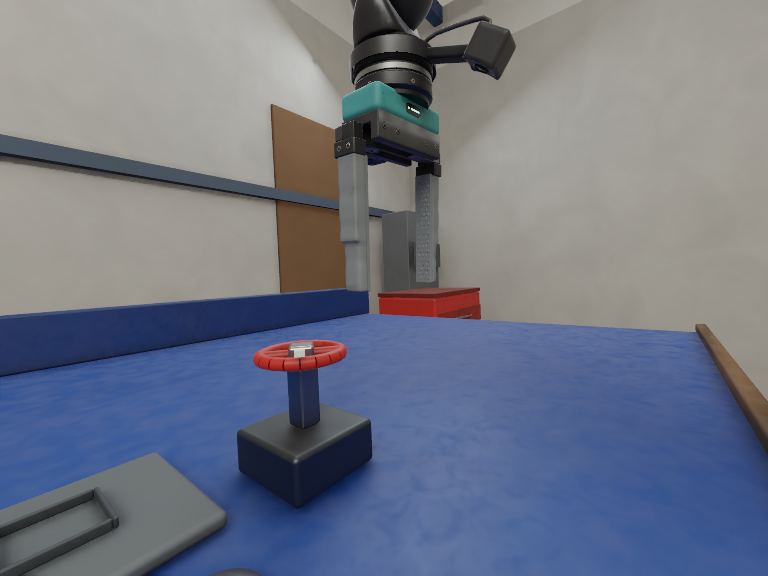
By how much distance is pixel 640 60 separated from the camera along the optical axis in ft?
7.65

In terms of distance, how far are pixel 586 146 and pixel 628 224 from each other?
0.67 m

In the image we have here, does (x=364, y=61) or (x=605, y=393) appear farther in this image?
(x=605, y=393)

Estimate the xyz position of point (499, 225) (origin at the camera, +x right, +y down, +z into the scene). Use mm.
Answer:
(1030, -557, 3007)

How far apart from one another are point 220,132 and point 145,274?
0.95 metres

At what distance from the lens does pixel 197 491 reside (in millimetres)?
324

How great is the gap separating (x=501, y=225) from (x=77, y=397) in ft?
9.71

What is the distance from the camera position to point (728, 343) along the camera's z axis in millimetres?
2140

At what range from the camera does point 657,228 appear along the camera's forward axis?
2326 millimetres

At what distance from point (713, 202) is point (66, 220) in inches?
140.67

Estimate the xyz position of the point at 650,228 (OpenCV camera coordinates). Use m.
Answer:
(1.857, -0.415, 2.349)

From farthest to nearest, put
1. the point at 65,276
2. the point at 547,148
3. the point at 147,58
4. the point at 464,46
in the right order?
the point at 547,148, the point at 147,58, the point at 65,276, the point at 464,46

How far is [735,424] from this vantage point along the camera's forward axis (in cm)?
44.4

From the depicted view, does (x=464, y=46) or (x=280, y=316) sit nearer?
(x=464, y=46)

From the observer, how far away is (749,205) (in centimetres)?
204.9

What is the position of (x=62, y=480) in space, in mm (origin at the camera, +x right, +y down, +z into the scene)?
(-360, 216, 377)

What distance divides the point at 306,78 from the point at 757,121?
9.553 ft

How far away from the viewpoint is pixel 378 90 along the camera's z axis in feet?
0.77

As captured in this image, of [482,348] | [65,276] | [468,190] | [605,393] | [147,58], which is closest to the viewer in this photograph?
[605,393]

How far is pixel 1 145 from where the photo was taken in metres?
1.31

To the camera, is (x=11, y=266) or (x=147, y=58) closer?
(x=11, y=266)

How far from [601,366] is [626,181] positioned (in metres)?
2.32

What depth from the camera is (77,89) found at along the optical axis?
1.52 metres
